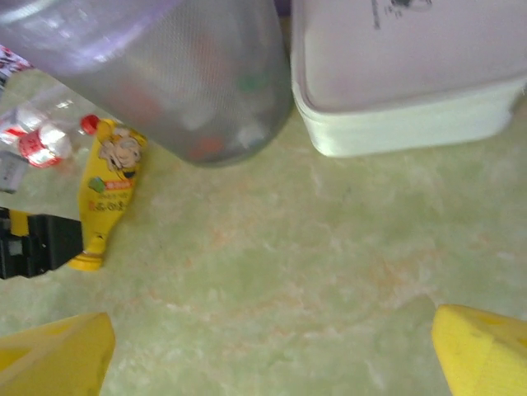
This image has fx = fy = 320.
<question>If the gripper were to line up with the bin at pixel (x=165, y=75), would it shift left or right?
Options: right | left</question>
<answer>left</answer>
<question>How much up or down, in tool terms, separates the jaws' aim from the bin at pixel (x=165, y=75)?
Options: down 2.1 in | up 2.1 in</question>
<answer>up 2.1 in</answer>
<question>Which way to the yellow bottle at pixel (x=105, y=194) from the tool tip, left or right?
Options: right | left</question>
<answer>left</answer>
<question>How much farther forward along the approach axis is the bin at pixel (x=165, y=75) than the fingertips?
Options: 8.5 in | 14.4 in | 2.9 in | 5.0 in</question>
<answer>8.5 in</answer>
<question>How far ahead of your fingertips is the yellow bottle at pixel (x=105, y=194), counting only the way the gripper faces?
Options: 12.5 in | 8.1 in</question>
<answer>12.5 in</answer>
